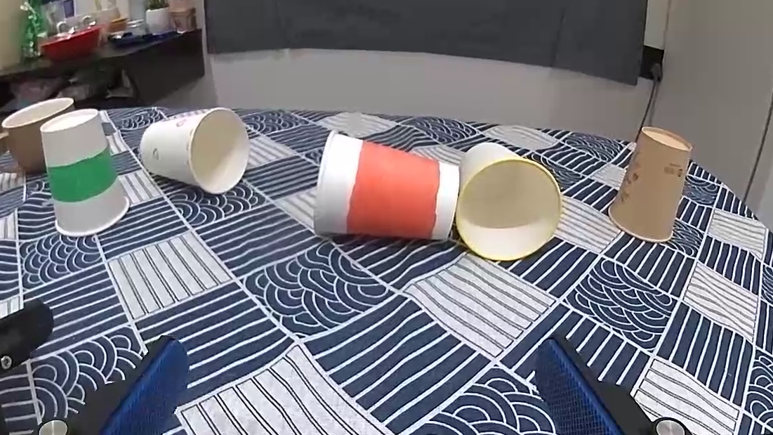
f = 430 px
<question>Grasp planning: width of the orange-banded cup at <375, 190>?
Options: 1.8 centimeters | 3.3 centimeters | 5.9 centimeters</question>
<answer>5.9 centimeters</answer>
<question>The orange-banded cup at <375, 190> — how long is it?
Options: 14.7 centimeters | 24.1 centimeters | 9.0 centimeters | 39.5 centimeters</question>
<answer>9.0 centimeters</answer>
<question>Report the depth value at the brown ceramic mug at <20, 135>.
Options: 18.3 centimeters | 37.1 centimeters</question>
<answer>37.1 centimeters</answer>
